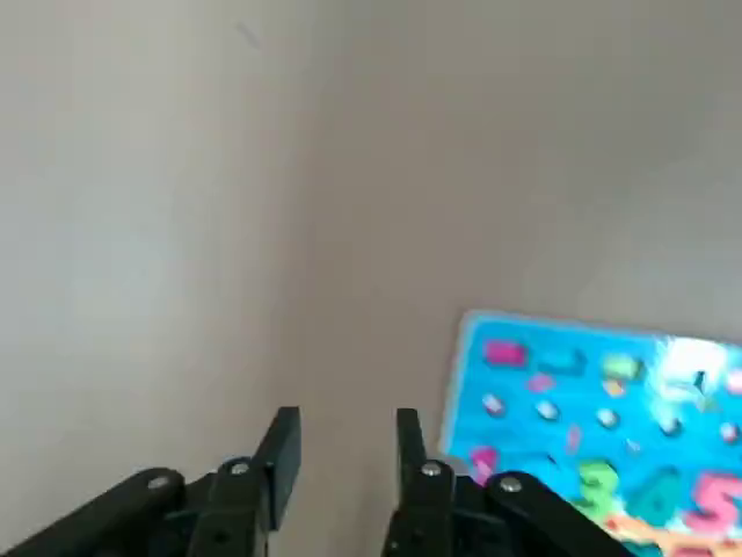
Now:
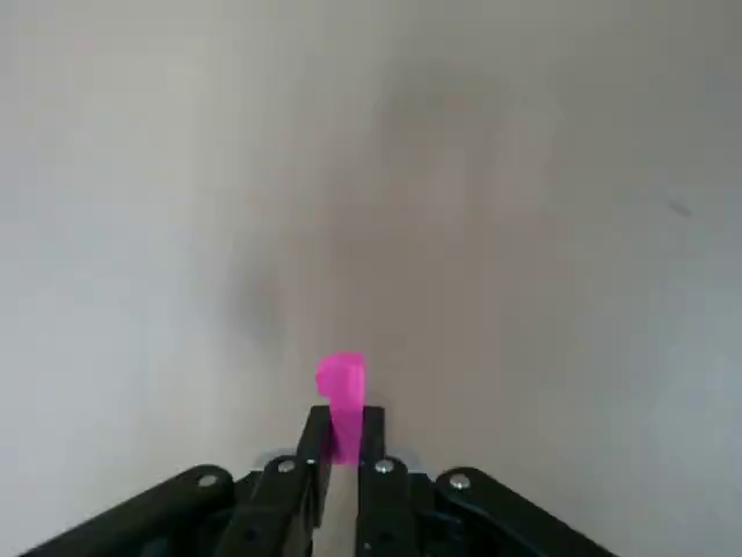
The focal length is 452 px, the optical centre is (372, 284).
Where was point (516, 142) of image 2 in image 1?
out of view
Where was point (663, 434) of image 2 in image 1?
[283, 247]
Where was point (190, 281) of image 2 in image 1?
out of view
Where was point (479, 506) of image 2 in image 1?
on the gripper
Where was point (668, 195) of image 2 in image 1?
[258, 39]
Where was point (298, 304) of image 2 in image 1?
out of view
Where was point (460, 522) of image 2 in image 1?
on the gripper
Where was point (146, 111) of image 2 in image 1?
out of view
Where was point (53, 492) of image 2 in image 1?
out of view
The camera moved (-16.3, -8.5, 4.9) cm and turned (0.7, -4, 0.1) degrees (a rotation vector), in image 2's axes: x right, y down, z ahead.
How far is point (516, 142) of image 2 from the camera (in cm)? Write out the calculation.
Match in image 1: out of view, so can't triangulate
Estimated depth ≈ 18.1 cm
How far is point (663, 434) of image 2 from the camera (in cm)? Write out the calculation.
Match in image 1: (283, 247)
Lens distortion: small
Without the rotation = (283, 247) rotated by (-0.7, 4, -0.1) degrees = (315, 253)
Parallax in x = 315 − 663 = -348 px
Pixels from centre = 315 − 372 = -57 px
Depth = (focal length × move right − pixels from centre × move ahead) ÷ parallax = (452 × (-16.3) − (-57) × 4.9) ÷ (-348) = (-7367.6 − (-279.3)) ÷ (-348) = -7088.3 ÷ (-348) = 20.4 cm
